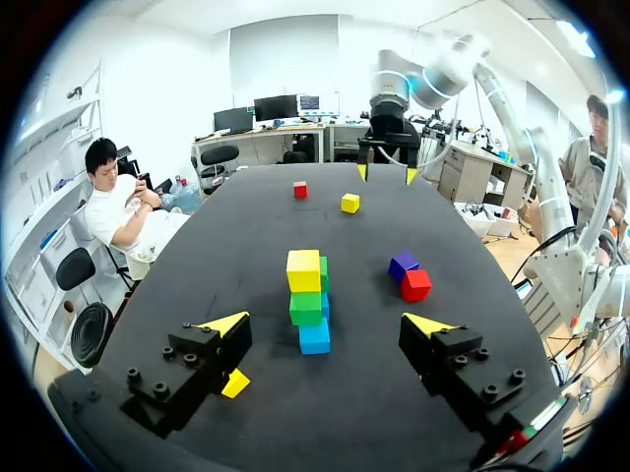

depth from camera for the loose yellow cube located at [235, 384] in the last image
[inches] 6.0
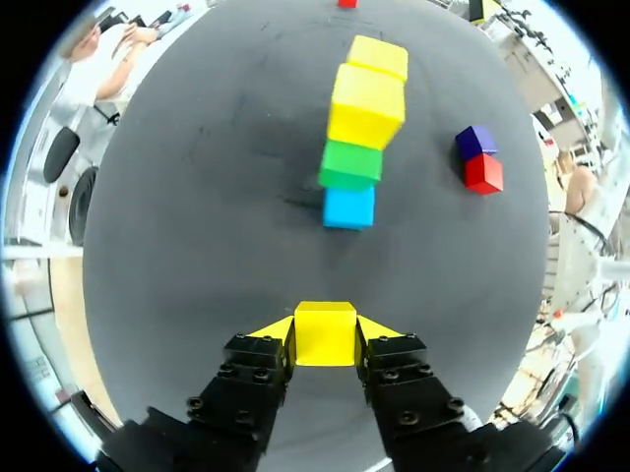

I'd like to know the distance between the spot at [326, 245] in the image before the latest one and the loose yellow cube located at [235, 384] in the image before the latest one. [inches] 10.2
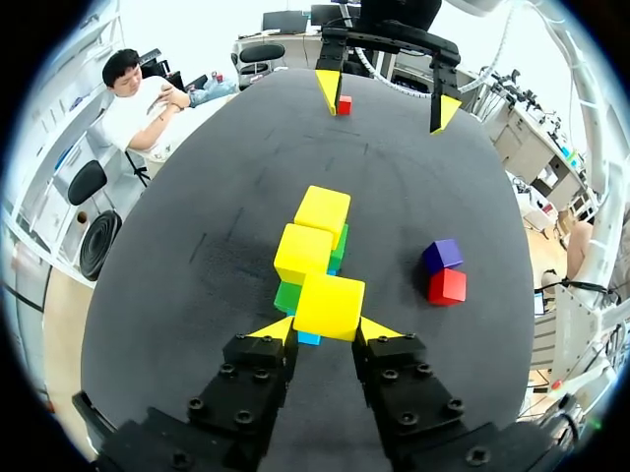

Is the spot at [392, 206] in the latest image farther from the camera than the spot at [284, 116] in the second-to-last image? Yes.
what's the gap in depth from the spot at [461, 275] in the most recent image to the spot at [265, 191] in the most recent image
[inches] 2.9
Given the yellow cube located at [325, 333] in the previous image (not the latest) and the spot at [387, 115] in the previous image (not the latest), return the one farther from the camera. yellow cube located at [325, 333] in the previous image (not the latest)
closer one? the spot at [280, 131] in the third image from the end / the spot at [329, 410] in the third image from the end spot at [329, 410] in the third image from the end
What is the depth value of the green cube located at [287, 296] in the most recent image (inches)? 5.4
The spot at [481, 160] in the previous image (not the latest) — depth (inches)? 5.7
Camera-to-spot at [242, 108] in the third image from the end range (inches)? 96.9
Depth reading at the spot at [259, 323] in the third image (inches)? 7.1
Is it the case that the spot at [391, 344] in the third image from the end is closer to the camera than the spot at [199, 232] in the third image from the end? Yes.
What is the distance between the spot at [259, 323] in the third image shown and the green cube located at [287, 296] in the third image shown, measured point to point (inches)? 2.8
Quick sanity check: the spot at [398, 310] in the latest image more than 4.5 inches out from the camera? Yes.
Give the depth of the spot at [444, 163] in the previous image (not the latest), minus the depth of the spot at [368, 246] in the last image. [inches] -2.2
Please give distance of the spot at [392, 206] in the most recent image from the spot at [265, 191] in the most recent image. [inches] 6.4
